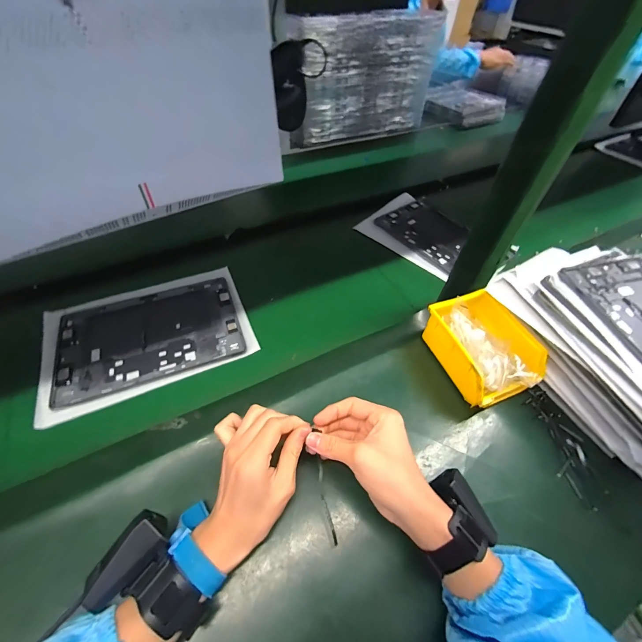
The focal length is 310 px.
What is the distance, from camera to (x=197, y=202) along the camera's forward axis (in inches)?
20.56

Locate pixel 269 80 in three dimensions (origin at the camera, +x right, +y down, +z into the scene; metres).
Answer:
(-0.083, -0.384, 0.496)

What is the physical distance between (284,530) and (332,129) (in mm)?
978

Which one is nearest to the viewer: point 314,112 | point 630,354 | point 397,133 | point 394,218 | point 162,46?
point 630,354

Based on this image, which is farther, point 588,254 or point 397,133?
point 397,133

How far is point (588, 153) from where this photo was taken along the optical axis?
3.350 ft

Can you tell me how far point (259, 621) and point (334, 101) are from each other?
1.062 meters

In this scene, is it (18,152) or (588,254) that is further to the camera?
(588,254)

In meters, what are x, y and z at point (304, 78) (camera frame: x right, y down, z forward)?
(-0.041, -0.594, 0.761)

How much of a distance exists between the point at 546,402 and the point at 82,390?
0.633 metres

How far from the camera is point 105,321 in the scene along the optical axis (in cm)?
49.1

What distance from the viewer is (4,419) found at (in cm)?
39.2

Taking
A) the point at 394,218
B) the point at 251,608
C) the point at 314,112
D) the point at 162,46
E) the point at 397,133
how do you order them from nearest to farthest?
the point at 251,608
the point at 162,46
the point at 394,218
the point at 314,112
the point at 397,133

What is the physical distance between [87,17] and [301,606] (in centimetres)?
63.6

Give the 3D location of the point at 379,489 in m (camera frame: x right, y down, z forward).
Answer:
(0.054, 0.155, 0.285)

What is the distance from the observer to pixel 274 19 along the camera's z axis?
0.663m

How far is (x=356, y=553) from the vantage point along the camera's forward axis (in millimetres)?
324

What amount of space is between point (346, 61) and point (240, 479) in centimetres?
98.6

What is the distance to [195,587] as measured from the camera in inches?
10.41

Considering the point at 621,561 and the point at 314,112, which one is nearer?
the point at 621,561

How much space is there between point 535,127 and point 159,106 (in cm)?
47.5

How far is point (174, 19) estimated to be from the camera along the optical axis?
38.4cm

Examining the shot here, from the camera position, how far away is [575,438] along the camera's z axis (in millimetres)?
399
